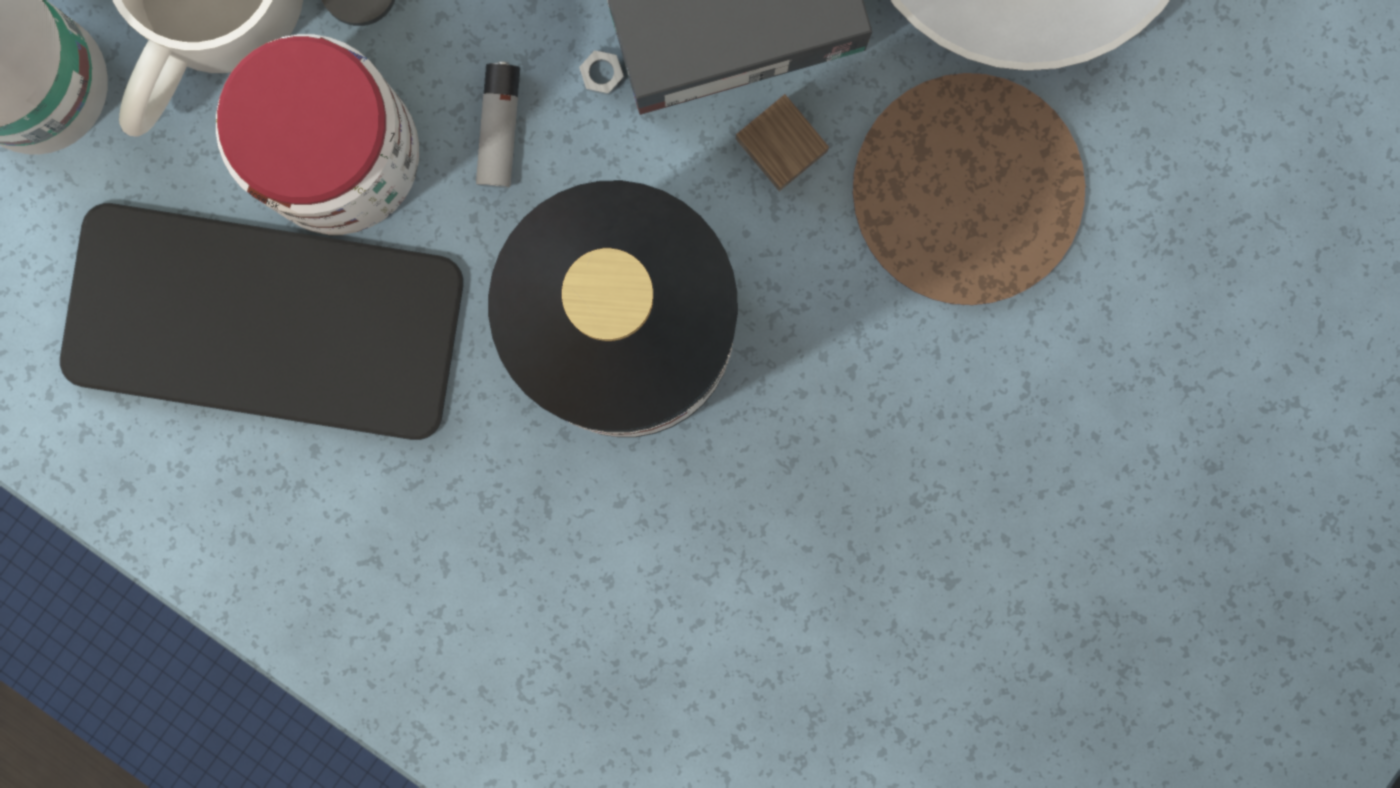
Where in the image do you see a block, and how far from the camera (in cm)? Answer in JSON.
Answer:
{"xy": [782, 142], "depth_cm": 154.0}

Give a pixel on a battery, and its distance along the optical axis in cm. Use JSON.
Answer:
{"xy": [498, 125], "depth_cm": 154.9}

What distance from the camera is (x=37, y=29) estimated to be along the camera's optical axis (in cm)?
141.8

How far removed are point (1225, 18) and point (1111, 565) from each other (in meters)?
0.23

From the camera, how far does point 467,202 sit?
61.52 inches

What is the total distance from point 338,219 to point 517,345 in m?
0.19

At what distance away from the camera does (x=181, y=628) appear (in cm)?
231.9

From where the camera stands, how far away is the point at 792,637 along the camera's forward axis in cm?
155.8

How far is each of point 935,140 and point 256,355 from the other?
29.3cm

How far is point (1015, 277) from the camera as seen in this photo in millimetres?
1558

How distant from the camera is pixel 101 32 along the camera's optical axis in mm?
1564

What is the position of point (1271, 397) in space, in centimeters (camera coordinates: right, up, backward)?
(23.6, -0.1, -156.0)

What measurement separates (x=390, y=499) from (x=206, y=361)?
3.71 inches

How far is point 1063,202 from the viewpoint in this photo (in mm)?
1558

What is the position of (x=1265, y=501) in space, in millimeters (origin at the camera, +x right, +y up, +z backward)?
(233, -44, -1559)

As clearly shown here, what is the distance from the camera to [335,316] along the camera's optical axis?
5.096ft
